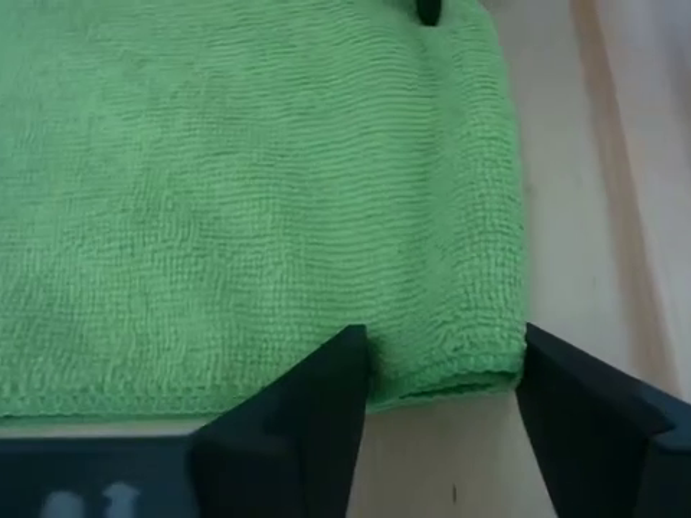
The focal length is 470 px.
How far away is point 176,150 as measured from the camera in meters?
0.14

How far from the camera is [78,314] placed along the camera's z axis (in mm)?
128

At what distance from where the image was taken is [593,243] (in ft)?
0.40

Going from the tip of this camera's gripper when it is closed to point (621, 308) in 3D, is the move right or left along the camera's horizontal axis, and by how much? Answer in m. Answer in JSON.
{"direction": "right", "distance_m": 0.051}

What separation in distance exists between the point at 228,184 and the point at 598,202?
0.10 m

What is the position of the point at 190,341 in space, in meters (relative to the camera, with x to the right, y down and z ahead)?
(-0.038, 0.021, 0.121)

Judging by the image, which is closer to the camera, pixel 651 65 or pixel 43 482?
pixel 43 482

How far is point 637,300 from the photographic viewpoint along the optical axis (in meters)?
0.12

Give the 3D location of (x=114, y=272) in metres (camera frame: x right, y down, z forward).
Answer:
(-0.062, 0.004, 0.131)

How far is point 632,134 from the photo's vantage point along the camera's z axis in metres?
0.13

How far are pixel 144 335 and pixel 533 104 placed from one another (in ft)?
0.43

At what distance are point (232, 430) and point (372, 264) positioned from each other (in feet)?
0.21

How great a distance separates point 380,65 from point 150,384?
10.7cm

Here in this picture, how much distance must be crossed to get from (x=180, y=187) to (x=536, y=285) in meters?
0.10

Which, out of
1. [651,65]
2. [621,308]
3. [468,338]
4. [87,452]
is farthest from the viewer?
[651,65]

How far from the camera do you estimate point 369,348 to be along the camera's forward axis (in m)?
0.11

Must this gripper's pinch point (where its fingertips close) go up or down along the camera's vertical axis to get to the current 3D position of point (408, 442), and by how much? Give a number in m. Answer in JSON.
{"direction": "down", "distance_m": 0.024}

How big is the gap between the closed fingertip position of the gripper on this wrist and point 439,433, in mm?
22

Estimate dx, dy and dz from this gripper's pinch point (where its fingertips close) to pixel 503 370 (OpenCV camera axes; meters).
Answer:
(0.010, 0.002, -0.018)

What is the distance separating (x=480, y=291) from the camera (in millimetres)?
96

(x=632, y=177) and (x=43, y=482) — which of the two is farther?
(x=632, y=177)

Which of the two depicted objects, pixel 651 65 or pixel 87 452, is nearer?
pixel 87 452

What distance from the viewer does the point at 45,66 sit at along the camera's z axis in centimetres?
16.3

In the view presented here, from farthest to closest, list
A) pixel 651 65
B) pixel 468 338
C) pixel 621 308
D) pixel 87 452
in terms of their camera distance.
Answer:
1. pixel 651 65
2. pixel 621 308
3. pixel 468 338
4. pixel 87 452

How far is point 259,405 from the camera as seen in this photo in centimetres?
6.8

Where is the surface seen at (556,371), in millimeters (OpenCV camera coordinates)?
(36, 20, 77)

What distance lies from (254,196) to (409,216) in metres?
0.04
